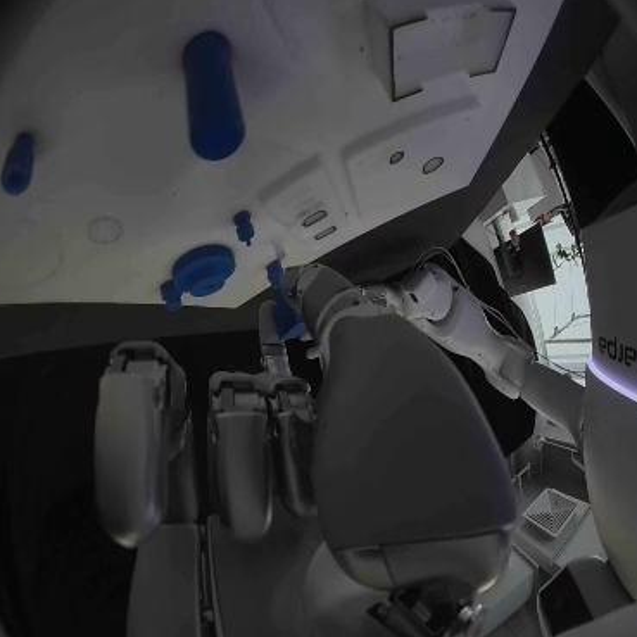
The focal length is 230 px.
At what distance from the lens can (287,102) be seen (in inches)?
4.10

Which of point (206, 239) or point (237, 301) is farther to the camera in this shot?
point (237, 301)

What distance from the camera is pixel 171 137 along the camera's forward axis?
8.2cm

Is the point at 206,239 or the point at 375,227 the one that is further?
the point at 375,227

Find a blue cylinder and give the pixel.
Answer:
(211,95)

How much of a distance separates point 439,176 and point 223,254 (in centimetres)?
22.9

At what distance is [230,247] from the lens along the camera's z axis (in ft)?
0.69

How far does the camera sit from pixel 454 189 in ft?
0.85

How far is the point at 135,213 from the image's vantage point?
113mm

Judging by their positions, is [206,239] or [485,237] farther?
[485,237]

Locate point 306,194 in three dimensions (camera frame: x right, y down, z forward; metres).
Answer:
(-0.010, -0.080, 0.177)

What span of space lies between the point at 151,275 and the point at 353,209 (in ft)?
0.67

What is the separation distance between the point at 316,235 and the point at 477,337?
0.40m

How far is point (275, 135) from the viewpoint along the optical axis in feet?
0.40

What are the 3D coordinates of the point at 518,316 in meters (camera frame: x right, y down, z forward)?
(1.289, -0.045, 1.155)

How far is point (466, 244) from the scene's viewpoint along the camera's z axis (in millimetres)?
1302

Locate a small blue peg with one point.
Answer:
[18,163]

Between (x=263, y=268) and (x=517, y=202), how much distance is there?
171.0 centimetres

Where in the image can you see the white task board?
(109, 128)

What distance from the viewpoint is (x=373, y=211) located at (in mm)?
253
